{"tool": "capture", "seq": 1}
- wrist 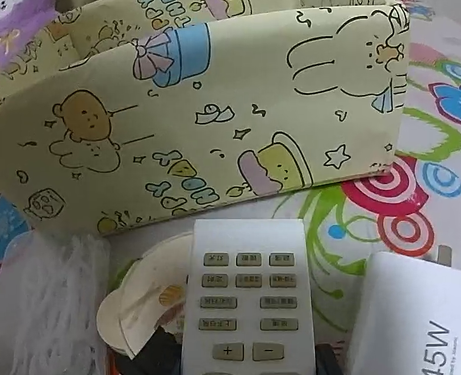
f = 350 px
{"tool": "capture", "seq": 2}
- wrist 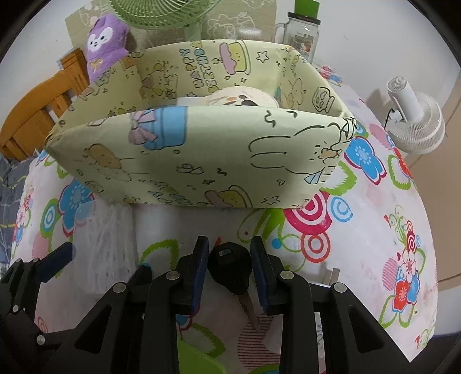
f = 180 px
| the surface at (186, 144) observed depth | 77 millimetres |
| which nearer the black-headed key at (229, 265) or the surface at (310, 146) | the surface at (310, 146) |
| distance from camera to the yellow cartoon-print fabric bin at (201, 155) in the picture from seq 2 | 85 millimetres |
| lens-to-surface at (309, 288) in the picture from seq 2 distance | 64 millimetres |
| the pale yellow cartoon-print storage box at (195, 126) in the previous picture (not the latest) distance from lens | 142 millimetres |
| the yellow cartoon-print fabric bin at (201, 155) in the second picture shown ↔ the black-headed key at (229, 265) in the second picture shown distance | 72 millimetres |
